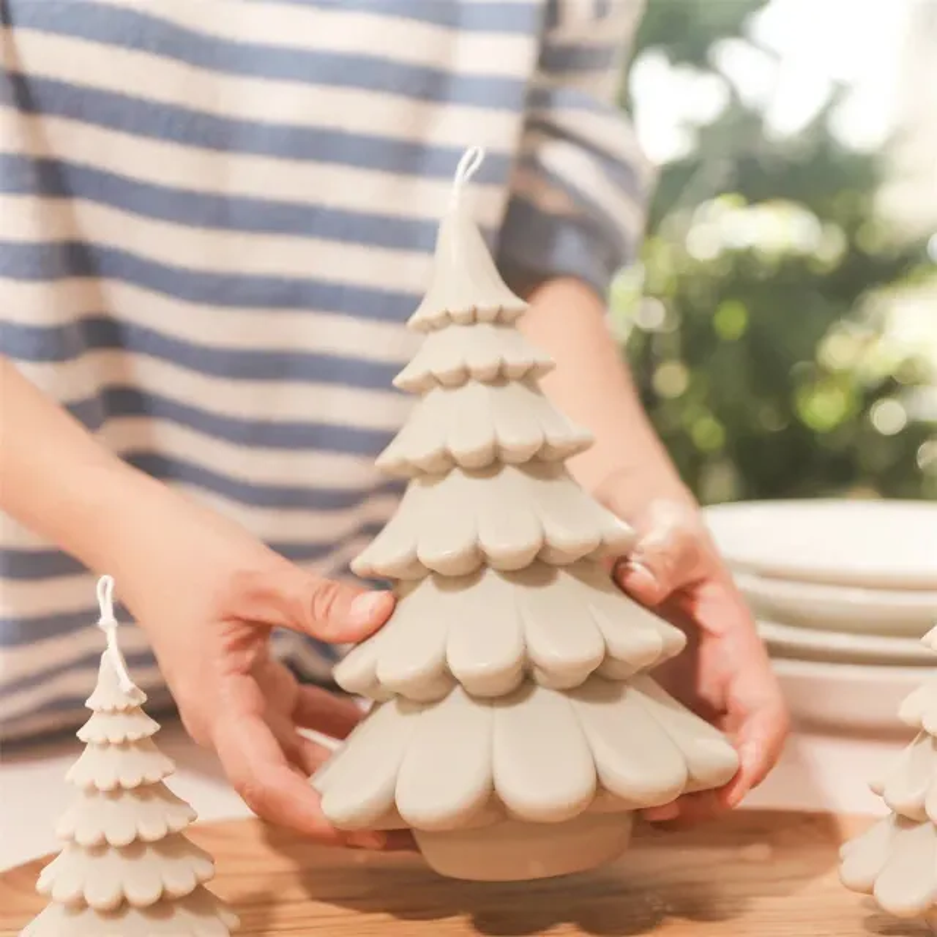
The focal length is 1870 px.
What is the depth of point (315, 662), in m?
0.81
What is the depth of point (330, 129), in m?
0.75
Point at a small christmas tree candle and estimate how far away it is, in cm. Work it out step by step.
Position in the image: (505, 620)
Edge pixels: (470, 151), (535, 877)
Size in the image = √((535 − 470)² + (877 − 151)²) = 729 px
Physical size ≈ 21.5 cm
Distance from the camera = focal length × physical size ÷ size in the image = 1870 × 21.5 ÷ 729 = 55.2 cm
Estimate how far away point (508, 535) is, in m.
0.55
